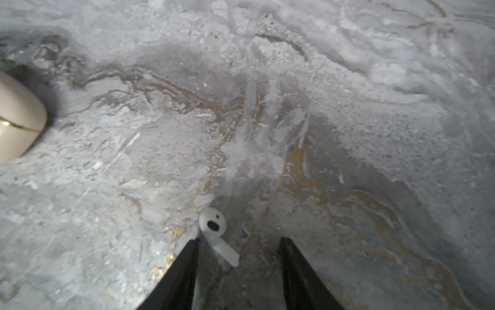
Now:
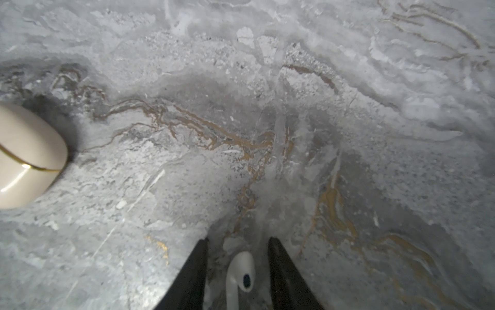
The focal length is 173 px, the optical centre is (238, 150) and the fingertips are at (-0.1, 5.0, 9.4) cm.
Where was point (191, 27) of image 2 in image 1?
[168, 0]
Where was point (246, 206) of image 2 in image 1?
[216, 166]
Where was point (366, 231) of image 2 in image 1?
[332, 188]
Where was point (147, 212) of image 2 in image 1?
[122, 172]
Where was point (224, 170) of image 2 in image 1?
[196, 132]
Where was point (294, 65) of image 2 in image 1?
[266, 34]
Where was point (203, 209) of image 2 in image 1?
[175, 168]
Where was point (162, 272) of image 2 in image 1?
[135, 227]
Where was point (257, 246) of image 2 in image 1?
[227, 202]
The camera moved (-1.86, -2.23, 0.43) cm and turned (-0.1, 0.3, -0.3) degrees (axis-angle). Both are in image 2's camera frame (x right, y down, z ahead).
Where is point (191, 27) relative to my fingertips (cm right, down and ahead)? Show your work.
Same point in image 1: (168, 0)
Lens distortion: small
With the camera's turn undone = (168, 0) rotated by (0.1, -0.3, 0.3) degrees = (168, -1)
Parallax in y = -1 - 27 = -28 px
Pixels from centre = -1 - 150 = -151 px
Depth = (focal length * move down - pixels from centre * move ahead) / parallax = (173 * (-2.23) - (-151) * 0.43) / (-28) = (-385.79 - (-64.93)) / (-28) = -320.86 / (-28) = 11.5 cm
Right of the camera ≈ -3.1 cm
Down from the camera ≈ -7.7 cm
Offset = (right, down, depth) - fingertips = (-3.1, -7.7, 11.5) - (-0.1, 5.0, 9.4) = (-3.0, -12.7, 2.1) cm
Between the fingers? no
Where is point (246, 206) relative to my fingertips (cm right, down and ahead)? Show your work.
Same point in image 1: (216, 166)
Lens distortion: small
With the camera's turn undone = (216, 166) rotated by (0.1, -0.3, 0.3) degrees = (215, 166)
Parallax in y = 166 - 206 = -40 px
Pixels from centre = 166 - 150 = 16 px
Depth = (focal length * move down - pixels from centre * move ahead) / parallax = (173 * (-2.23) - 16 * 0.43) / (-40) = (-385.79 - 6.88) / (-40) = -392.67 / (-40) = 9.8 cm
Right of the camera ≈ 0.4 cm
Down from the camera ≈ 3.0 cm
Offset = (right, down, depth) - fingertips = (0.4, 3.0, 9.8) - (-0.1, 5.0, 9.4) = (0.5, -2.0, 0.4) cm
Between the fingers? maybe
